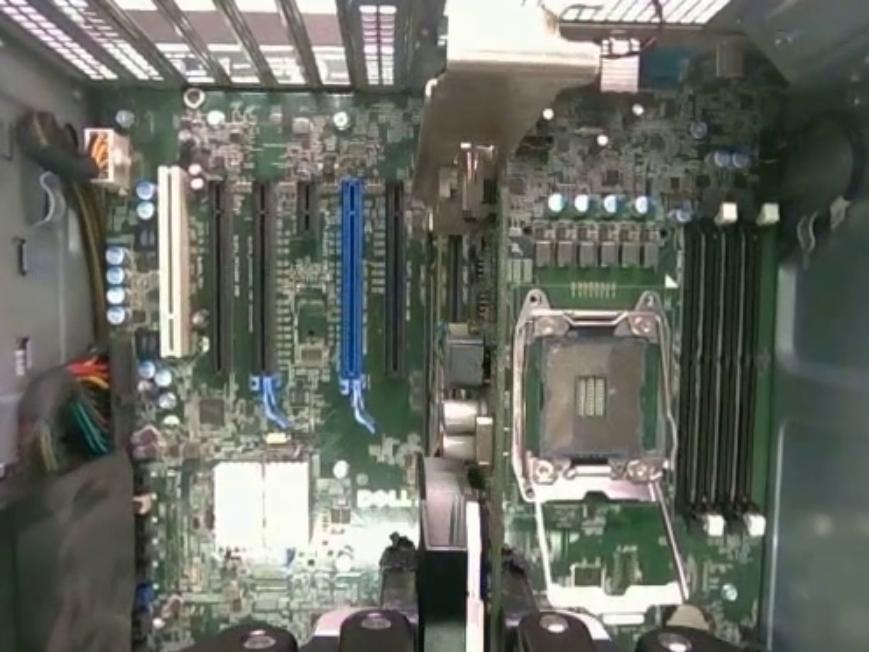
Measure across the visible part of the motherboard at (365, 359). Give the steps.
Real size ~ 30.2 cm
Edges: (137, 365), (766, 350)
Size in the image = sqrt((766 - 137)**2 + (365 - 350)**2) = 629 px
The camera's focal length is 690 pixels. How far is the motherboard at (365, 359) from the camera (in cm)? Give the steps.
Depth = focal length * real size / size in the image = 690 * 30.2 / 629 = 33.1 cm
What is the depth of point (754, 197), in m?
0.328
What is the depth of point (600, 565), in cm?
34.4
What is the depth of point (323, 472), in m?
0.334
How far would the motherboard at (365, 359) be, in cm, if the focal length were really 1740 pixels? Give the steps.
Depth = focal length * real size / size in the image = 1740 * 30.2 / 629 = 83.5 cm
